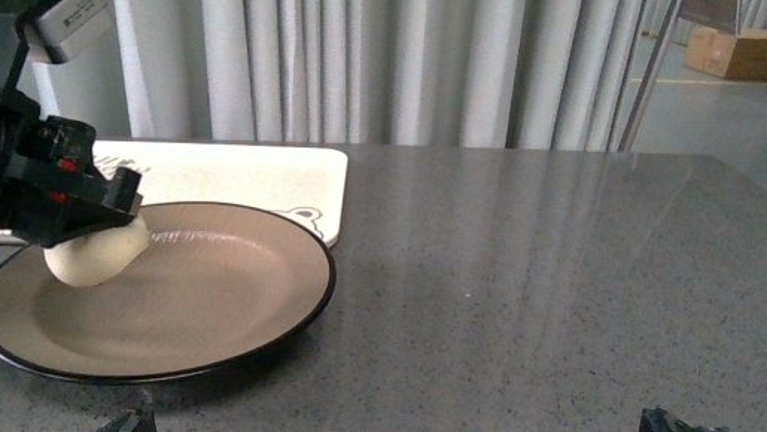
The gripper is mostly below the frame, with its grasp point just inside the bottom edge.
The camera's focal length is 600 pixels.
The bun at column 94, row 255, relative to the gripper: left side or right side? Left
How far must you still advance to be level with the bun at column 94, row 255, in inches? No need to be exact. About 9 inches
